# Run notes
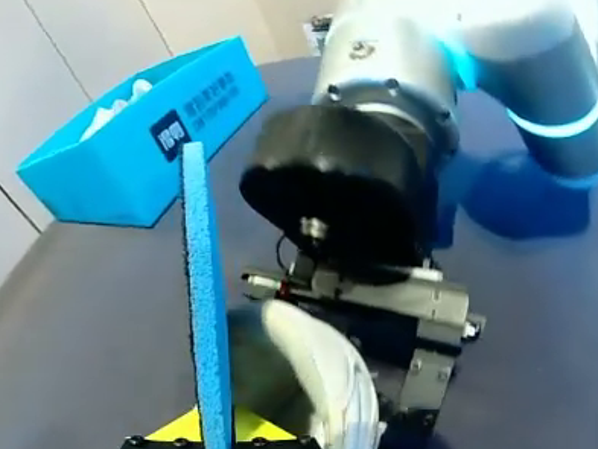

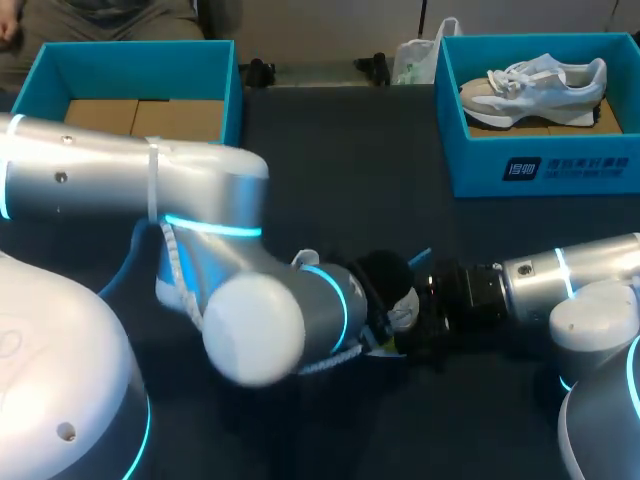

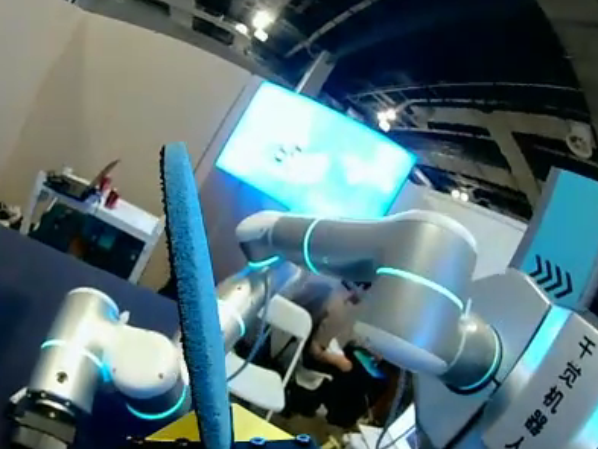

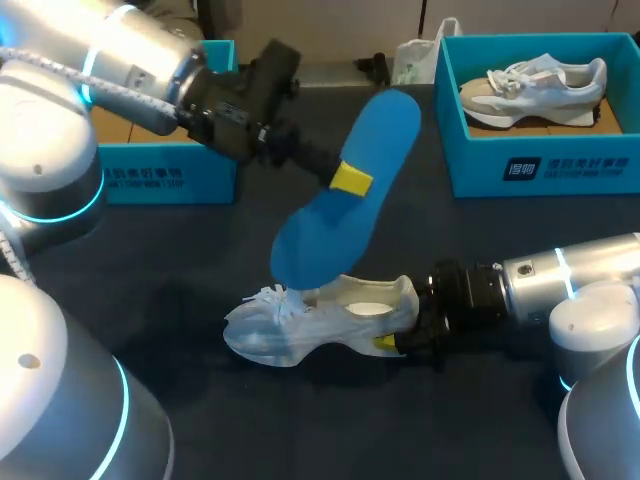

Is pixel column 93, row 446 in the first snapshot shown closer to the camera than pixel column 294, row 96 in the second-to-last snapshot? Yes.
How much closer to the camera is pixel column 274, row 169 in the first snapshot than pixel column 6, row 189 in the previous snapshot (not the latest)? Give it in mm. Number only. 1695
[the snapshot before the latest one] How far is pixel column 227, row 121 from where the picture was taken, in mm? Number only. 2151
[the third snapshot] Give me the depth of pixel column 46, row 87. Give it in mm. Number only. 1766
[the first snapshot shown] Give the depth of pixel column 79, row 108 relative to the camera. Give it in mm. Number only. 1460
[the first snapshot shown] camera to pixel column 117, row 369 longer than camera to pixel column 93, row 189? No.
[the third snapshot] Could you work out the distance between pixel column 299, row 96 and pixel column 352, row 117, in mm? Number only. 344
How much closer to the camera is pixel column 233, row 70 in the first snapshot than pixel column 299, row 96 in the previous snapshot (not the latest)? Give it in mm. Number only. 1352
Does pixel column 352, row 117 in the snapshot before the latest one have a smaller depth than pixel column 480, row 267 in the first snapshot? No.
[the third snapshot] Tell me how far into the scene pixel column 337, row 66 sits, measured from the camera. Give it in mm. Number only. 5865
